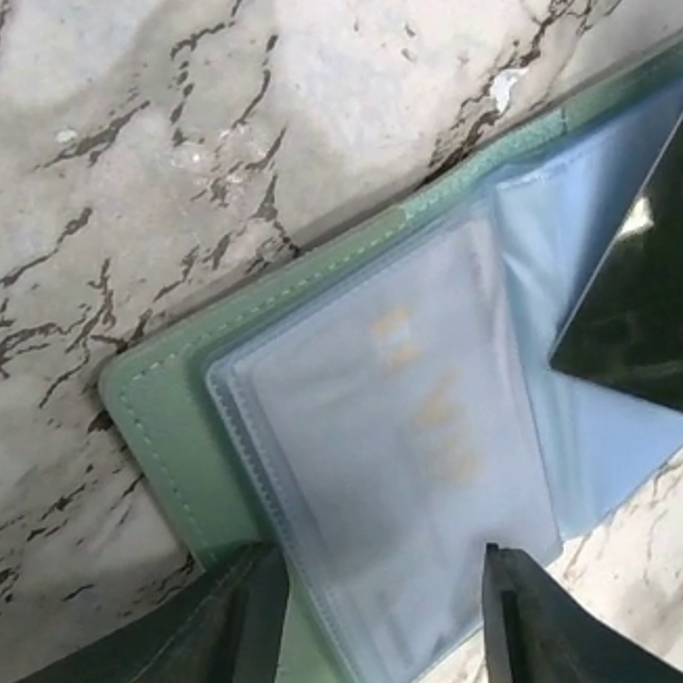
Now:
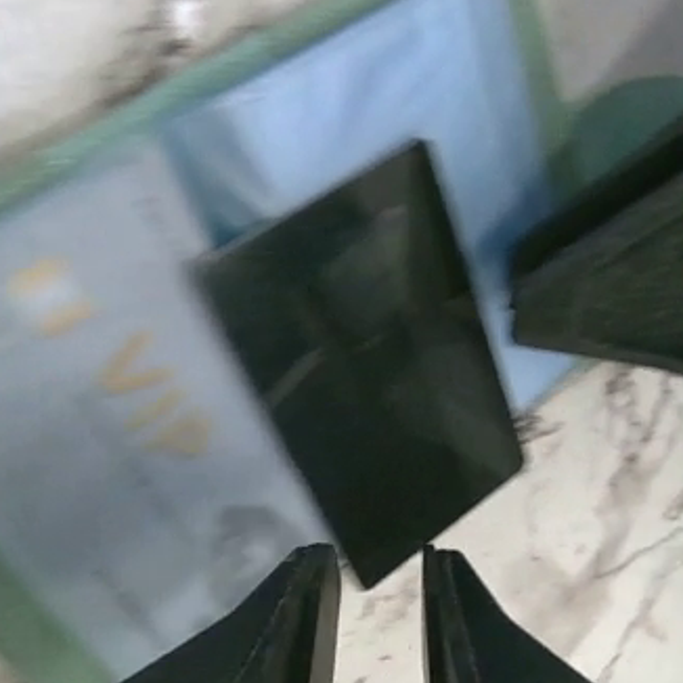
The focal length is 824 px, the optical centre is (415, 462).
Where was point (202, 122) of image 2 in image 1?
[511, 186]
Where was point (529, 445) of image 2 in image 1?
[662, 477]
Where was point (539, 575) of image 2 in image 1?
[647, 596]
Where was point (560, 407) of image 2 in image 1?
out of view
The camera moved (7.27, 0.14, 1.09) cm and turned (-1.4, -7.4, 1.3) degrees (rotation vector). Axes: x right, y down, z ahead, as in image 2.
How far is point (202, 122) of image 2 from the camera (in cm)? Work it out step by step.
In image 1: (511, 186)
Lens distortion: small
With the camera's turn undone = (511, 186) rotated by (1.4, 7.4, -1.3) degrees = (616, 153)
Disparity in x = 616 − 202 = 414 px
Pixels from centre = 616 − 415 = 201 px
Depth = (focal length × move right − pixels from centre × move ahead) / disparity = (824 × 7.27 − 201 × 1.09) / 414 = (5990.48 − 219.09) / 414 = 5771.39 / 414 = 13.9 cm
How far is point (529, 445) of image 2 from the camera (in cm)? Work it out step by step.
In image 1: (662, 477)
Lens distortion: small
With the camera's turn undone = (662, 477) rotated by (1.4, 7.4, -1.3) degrees = (783, 450)
Disparity in x = 783 − 529 = 254 px
Pixels from centre = 783 − 415 = 368 px
Depth = (focal length × move right − pixels from centre × move ahead) / disparity = (824 × 7.27 − 368 × 1.09) / 254 = (5990.48 − 401.12) / 254 = 5589.36 / 254 = 22.0 cm
